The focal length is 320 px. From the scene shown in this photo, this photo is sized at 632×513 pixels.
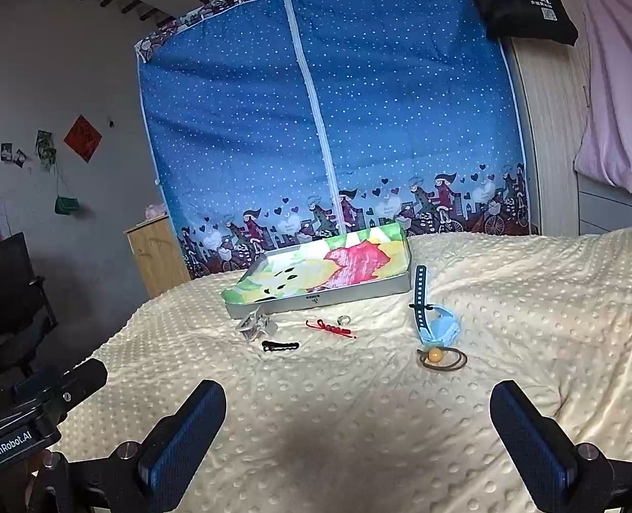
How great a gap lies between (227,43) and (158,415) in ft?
4.406

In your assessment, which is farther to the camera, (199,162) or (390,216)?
(199,162)

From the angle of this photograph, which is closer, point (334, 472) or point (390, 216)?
point (334, 472)

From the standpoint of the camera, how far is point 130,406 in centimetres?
36.7

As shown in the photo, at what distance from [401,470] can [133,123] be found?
334.6 centimetres

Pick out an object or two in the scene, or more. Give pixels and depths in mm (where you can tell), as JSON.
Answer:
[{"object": "black hair clip", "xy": [280, 345], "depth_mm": 448}, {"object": "small ring", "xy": [343, 319]}, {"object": "blue watch", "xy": [435, 323], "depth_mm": 383}, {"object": "orange bead", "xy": [434, 356], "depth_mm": 341}, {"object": "office chair", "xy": [9, 296]}, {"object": "shallow metal tray", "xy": [321, 297], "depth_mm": 530}]

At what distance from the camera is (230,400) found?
352mm

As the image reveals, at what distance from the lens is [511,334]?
0.329 meters

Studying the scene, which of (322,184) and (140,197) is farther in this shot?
(140,197)

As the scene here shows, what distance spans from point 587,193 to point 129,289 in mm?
3122

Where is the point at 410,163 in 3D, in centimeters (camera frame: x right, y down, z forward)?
(33.0, -34.3, 107.0)

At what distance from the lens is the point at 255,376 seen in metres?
0.385

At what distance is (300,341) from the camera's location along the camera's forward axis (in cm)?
45.1

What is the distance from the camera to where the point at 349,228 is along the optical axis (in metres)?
1.177

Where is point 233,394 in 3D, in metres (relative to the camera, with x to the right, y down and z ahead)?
(-0.109, 0.170, 0.362)

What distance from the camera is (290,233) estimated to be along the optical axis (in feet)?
4.063

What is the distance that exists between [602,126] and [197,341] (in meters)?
1.513

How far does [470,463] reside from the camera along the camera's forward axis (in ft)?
0.643
